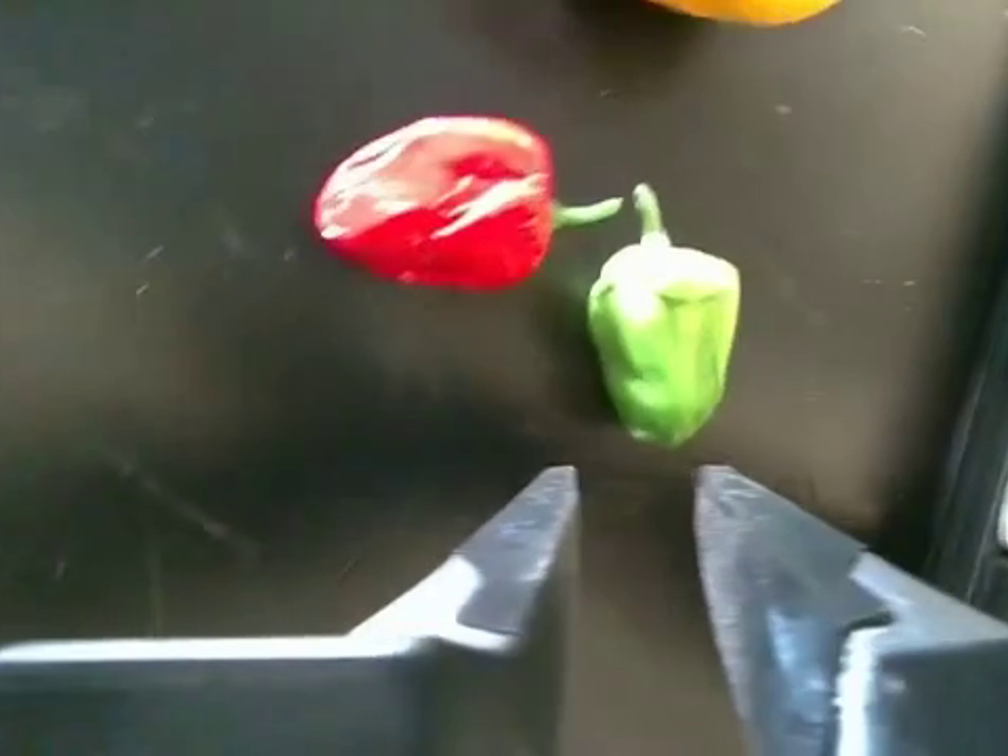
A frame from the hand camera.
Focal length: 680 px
(1) in the frame, does the red pepper at (439,213) sit left or right of the small green pepper at (664,301)?
Solution: left
(2) width of the red pepper at (439,213) more than 0.01 meters?
Solution: yes
(3) Toward the small green pepper at (664,301), how far does the stem at (589,213) need to go in each camera direction: left/right, up/down, forward/back?
Solution: 0.013 meters to the right; 0.020 meters down; 0.023 meters back
